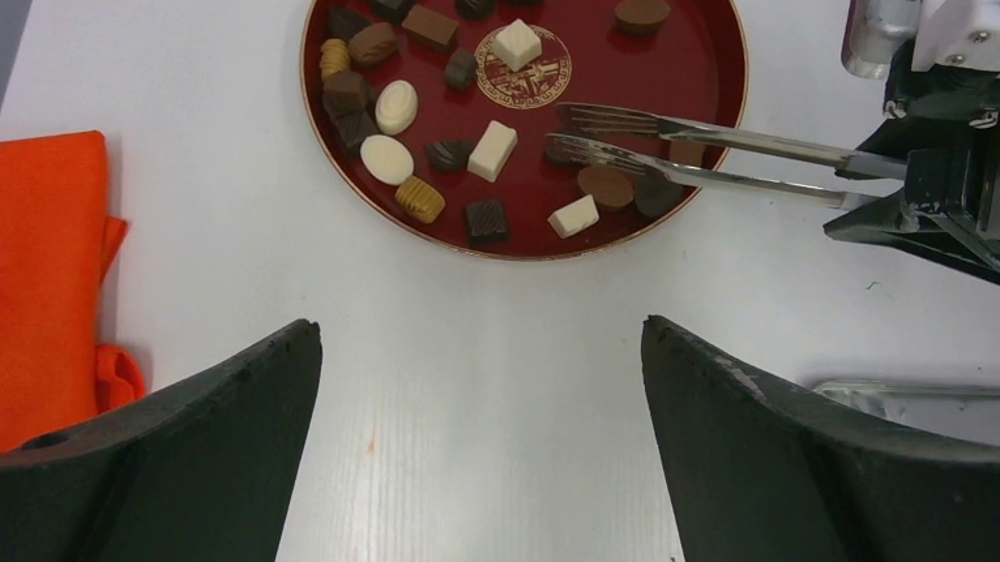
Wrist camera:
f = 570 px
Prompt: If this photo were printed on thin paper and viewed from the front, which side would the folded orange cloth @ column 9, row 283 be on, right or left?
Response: left

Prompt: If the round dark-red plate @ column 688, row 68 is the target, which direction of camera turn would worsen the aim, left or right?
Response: left

